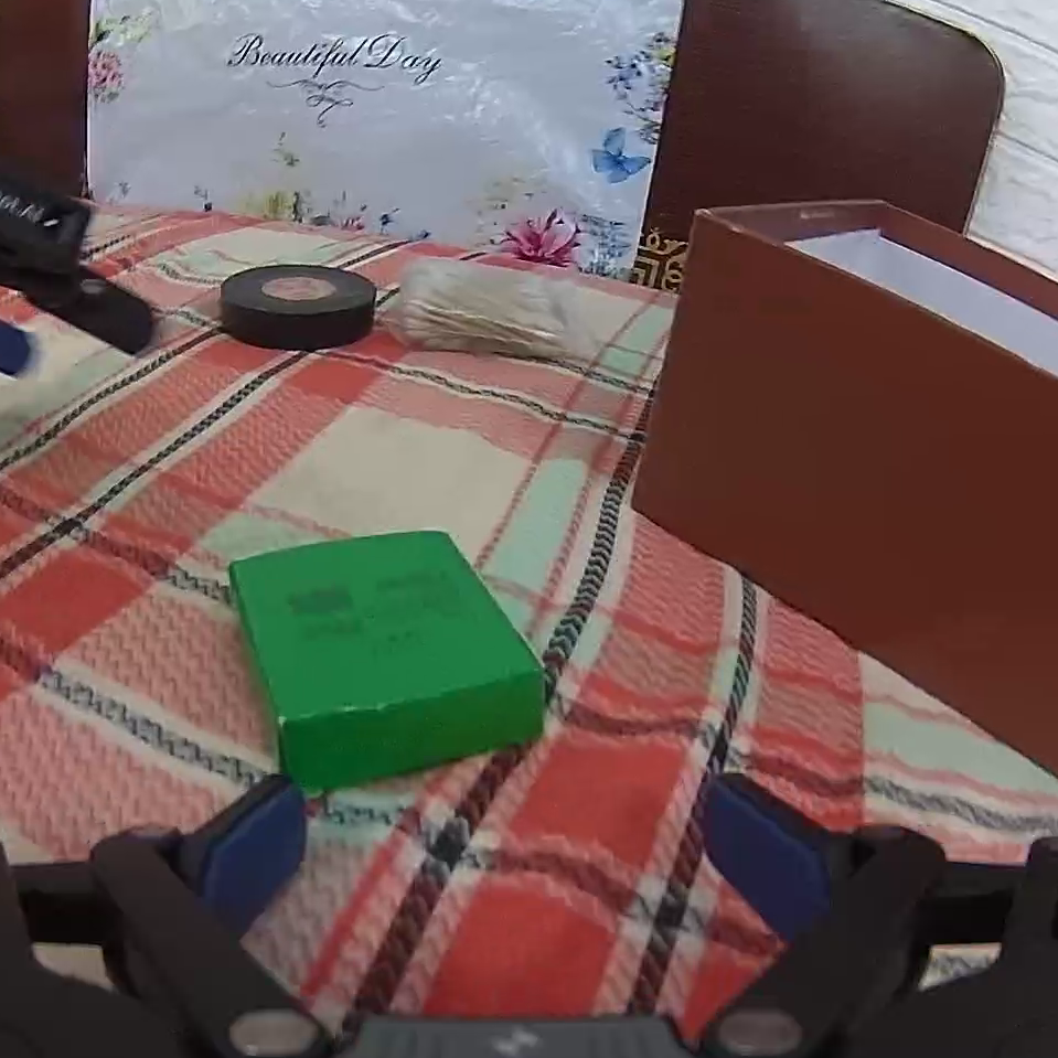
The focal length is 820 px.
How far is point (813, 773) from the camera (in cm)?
18.7
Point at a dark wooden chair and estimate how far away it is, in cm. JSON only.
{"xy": [826, 93], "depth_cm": 39.9}
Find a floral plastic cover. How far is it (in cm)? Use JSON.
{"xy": [383, 71], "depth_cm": 46.2}
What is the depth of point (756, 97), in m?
0.414
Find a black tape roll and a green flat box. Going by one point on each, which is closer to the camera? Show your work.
Black tape roll: pixel (297, 305), depth: about 33.9 cm
Green flat box: pixel (383, 655), depth: about 16.8 cm
Depths: 16.8 < 33.9
Closer: green flat box
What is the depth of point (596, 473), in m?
0.289
